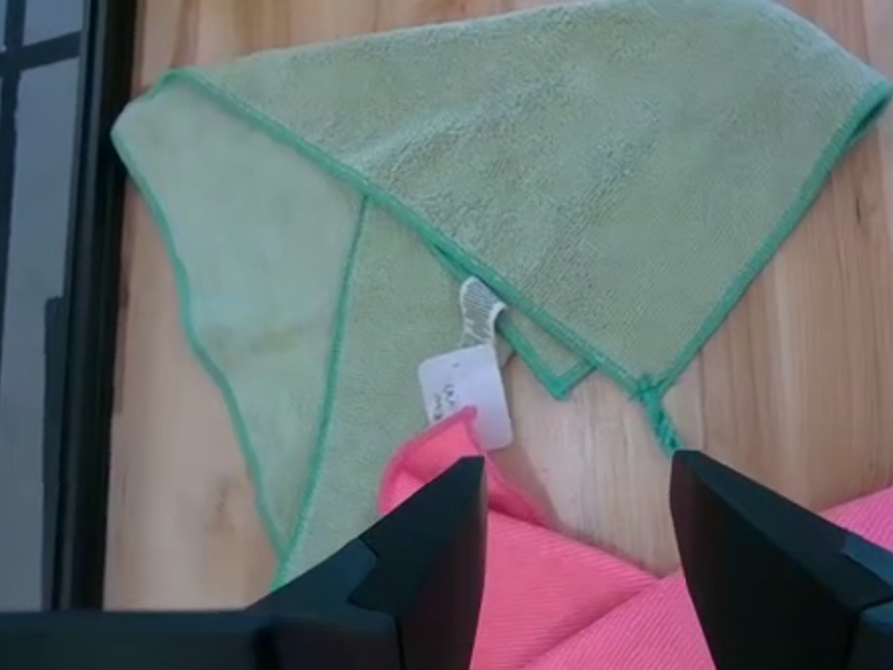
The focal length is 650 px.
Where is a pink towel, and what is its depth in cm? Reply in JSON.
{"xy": [592, 654], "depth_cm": 26.6}
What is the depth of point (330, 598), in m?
0.061
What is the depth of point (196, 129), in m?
0.369
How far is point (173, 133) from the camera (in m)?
0.373
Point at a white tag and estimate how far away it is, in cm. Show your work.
Location: (461, 383)
Edge pixels: (428, 411), (504, 392)
Size in the image = sqrt((504 - 428)^2 + (411 - 392)^2) = 78 px
Real size: about 3.7 cm
Distance from the camera = focal length * real size / size in the image = 650 * 3.7 / 78 = 30.8 cm
